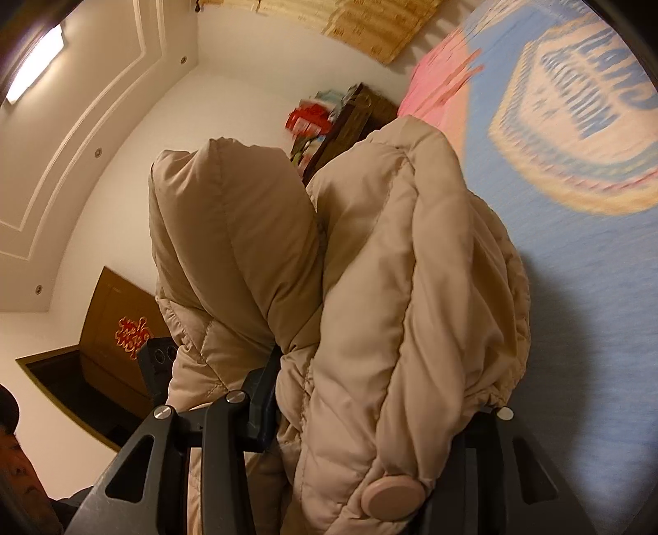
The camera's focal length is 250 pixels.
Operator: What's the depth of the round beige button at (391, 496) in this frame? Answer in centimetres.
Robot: 4.8
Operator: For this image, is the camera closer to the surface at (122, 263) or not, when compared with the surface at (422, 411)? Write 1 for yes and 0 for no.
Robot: 0
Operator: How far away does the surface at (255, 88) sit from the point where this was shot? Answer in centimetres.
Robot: 191.9
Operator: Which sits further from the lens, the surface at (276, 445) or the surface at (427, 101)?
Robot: surface at (427, 101)
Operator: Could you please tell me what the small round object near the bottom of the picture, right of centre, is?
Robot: It is a round button on a piece of padded fabric.
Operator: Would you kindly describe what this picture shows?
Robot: A gripper is holding a quilted, padded item, seen at a tilt beside a blue patterned cloth, with an open wooden door, a pale wall and a lit ceiling behind.
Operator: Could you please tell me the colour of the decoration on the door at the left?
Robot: Red
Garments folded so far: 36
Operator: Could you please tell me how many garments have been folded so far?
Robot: 36 garments
